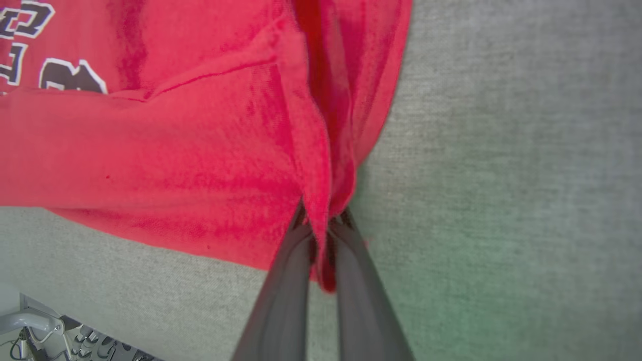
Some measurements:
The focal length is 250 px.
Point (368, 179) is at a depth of 83 millimeters.
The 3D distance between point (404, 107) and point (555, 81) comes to 37 millimeters.
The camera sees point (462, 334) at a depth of 79 millimeters.
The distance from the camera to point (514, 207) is 68 millimeters.
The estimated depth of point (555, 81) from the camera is 59 millimeters.
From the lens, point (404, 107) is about 75 millimeters away.
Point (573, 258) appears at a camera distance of 64 millimeters.
